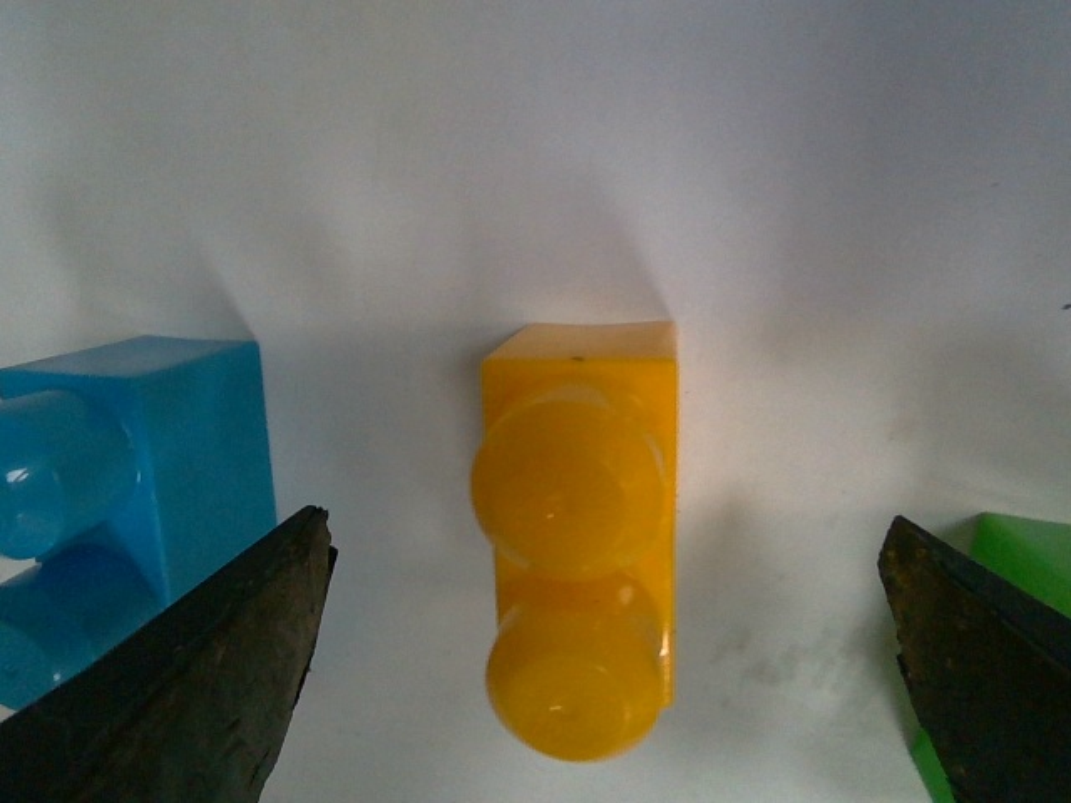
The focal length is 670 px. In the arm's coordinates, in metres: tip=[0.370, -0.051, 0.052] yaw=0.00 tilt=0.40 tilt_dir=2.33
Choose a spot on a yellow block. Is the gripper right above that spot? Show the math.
Yellow block: at (578, 544)
Where the gripper would land: (602, 532)
Error right in the image ≈ -0.003 m
Error up in the image ≈ 0.000 m
Image right, in the arm's axes = (cos(yaw), sin(yaw)) = (cos(0.00), sin(0.00)) = (1.000, 0.000)
Image up, in the arm's axes = (-sin(yaw), cos(yaw)) = (0.000, 1.000)
Move = error right · image right + error up · image up = -0.003 · (1.000, 0.000) + 0.000 · (0.000, 1.000) = (-0.003, 0.000) m
Target = tip + move = (0.370, -0.051) + (-0.003, 0.000) = (0.367, -0.051) m
Distance to move = √((-0.003)² + 0.000²) = 0.003 m
Lined up (within 0.02 m)? 0.003 < 0.02, so yes
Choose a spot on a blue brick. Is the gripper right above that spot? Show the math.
Blue brick: at (117, 485)
Where the gripper would land: (602, 532)
Error right in the image ≈ -0.092 m
Error up in the image ≈ -0.003 m
Image right, in the arm's axes = (cos(yaw), sin(yaw)) = (cos(0.00), sin(0.00)) = (1.000, 0.000)
Image up, in the arm's axes = (-sin(yaw), cos(yaw)) = (0.000, 1.000)
Move = error right · image right + error up · image up = -0.092 · (1.000, 0.000) + (-0.003) · (0.000, 1.000) = (-0.092, -0.003) m
Target = tip + move = (0.370, -0.051) + (-0.092, -0.003) = (0.278, -0.054) m
Distance to move = √((-0.092)² + (-0.003)²) = 0.092 m
Lined up (within 0.02 m)? 0.092 ≥ 0.02, so no
